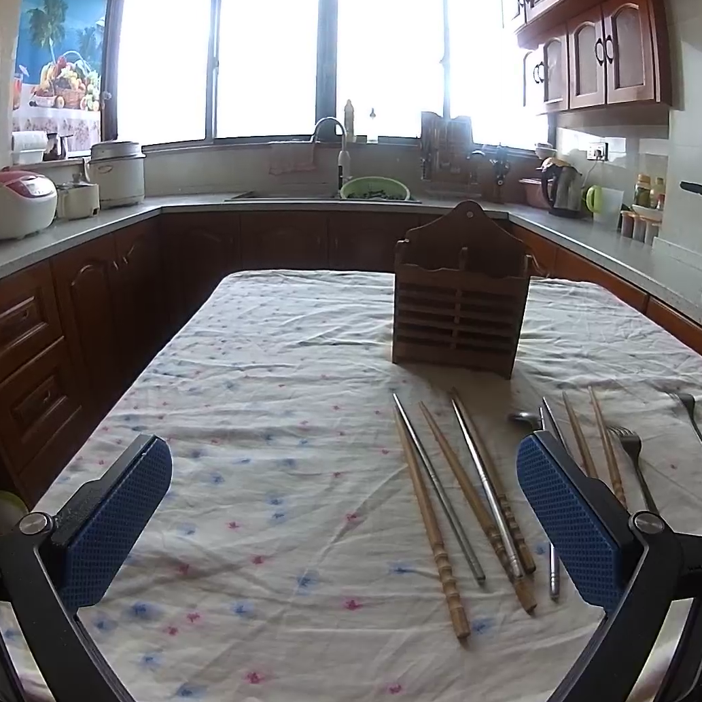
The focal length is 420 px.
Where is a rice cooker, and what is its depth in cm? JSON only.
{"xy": [5, 204], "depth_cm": 91.9}
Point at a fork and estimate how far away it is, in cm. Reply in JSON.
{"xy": [631, 443], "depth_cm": 29.8}
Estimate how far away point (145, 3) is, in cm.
185.9
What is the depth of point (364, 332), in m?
0.553
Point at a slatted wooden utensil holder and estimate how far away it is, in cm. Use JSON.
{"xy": [461, 271], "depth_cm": 42.3}
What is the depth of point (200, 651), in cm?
15.8
